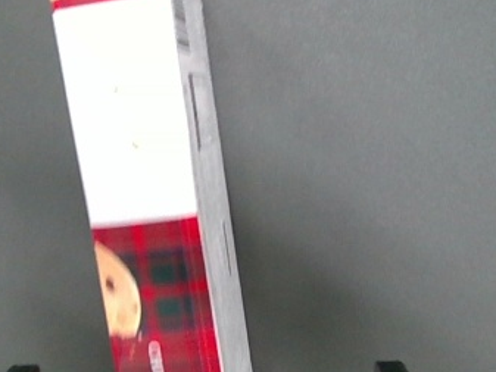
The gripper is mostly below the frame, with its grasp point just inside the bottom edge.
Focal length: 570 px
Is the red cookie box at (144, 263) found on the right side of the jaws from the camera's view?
No
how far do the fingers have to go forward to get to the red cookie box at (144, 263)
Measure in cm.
3.9
